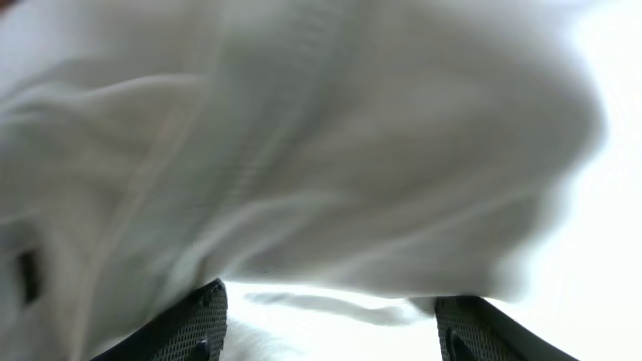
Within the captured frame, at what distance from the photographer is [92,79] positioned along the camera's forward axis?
92 mm

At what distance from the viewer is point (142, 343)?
0.060m

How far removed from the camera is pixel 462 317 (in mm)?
77

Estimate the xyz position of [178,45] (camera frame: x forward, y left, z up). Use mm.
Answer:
(91, 41, 38)

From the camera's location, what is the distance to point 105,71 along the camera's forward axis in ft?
0.301

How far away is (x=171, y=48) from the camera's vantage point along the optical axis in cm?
9.1

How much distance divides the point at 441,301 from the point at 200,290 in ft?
0.217

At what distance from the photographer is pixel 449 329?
0.278 ft

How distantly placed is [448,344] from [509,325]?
2.5cm

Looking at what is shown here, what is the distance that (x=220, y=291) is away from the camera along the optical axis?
0.092 m

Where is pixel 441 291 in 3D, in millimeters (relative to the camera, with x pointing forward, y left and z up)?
(102, -37, -35)

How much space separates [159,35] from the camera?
0.090 meters

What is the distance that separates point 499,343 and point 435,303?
4.2 centimetres

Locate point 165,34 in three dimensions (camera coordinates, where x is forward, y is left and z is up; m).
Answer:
(0.090, 0.044, 0.041)

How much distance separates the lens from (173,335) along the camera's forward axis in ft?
0.215
